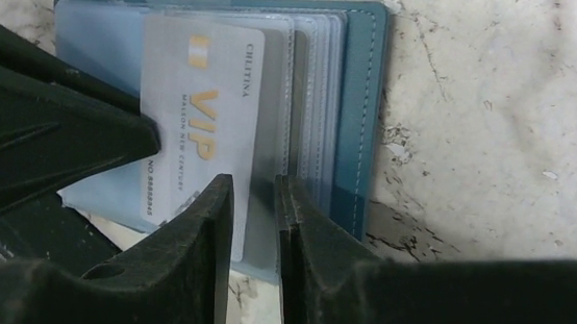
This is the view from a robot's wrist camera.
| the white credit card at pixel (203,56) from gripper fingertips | 5 centimeters |
